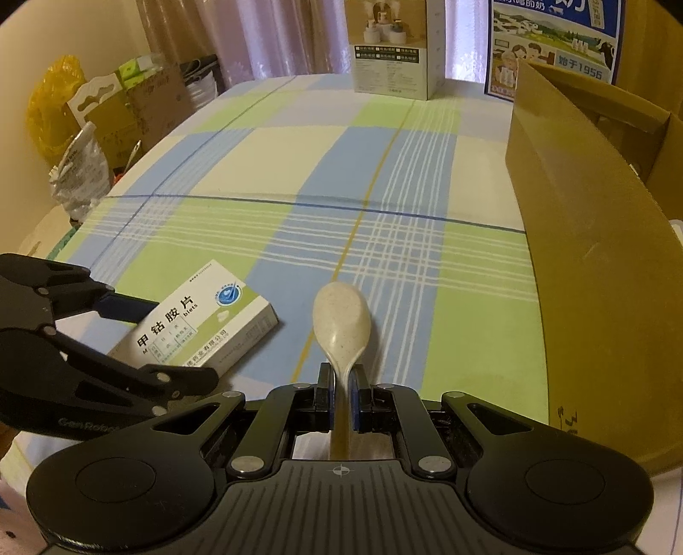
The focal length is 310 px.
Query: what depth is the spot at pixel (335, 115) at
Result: 16.4 inches.
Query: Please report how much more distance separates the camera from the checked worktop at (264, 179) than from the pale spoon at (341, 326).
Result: 7.0 inches.
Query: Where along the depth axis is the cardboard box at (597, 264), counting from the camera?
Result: 4.5 inches.
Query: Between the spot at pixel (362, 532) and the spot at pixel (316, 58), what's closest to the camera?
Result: The spot at pixel (362, 532).
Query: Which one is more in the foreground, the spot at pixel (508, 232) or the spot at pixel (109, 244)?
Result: The spot at pixel (508, 232).
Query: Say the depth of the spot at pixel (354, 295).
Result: 6.6 inches.
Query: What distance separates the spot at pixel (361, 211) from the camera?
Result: 11.0 inches.
